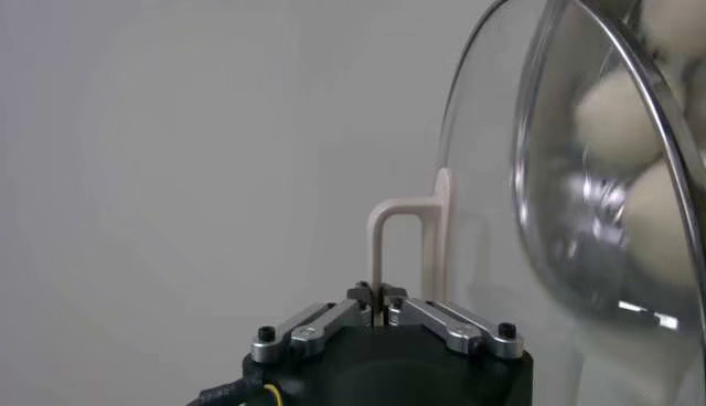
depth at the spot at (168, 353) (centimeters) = 57
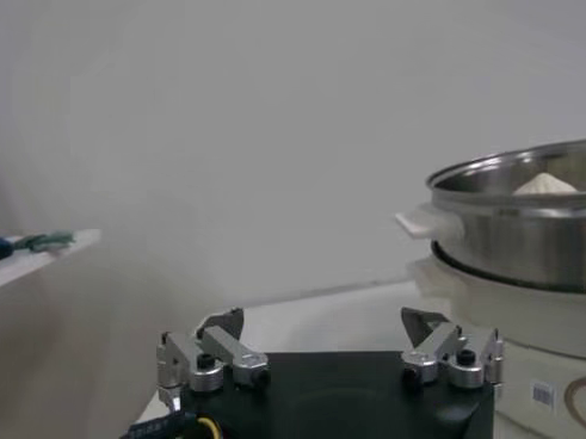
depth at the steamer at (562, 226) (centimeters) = 26
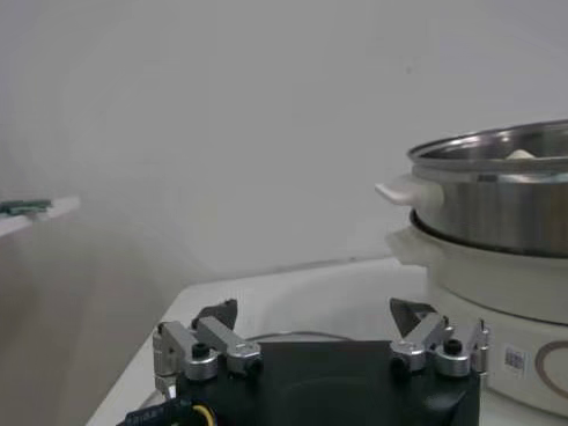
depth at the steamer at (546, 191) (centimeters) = 25
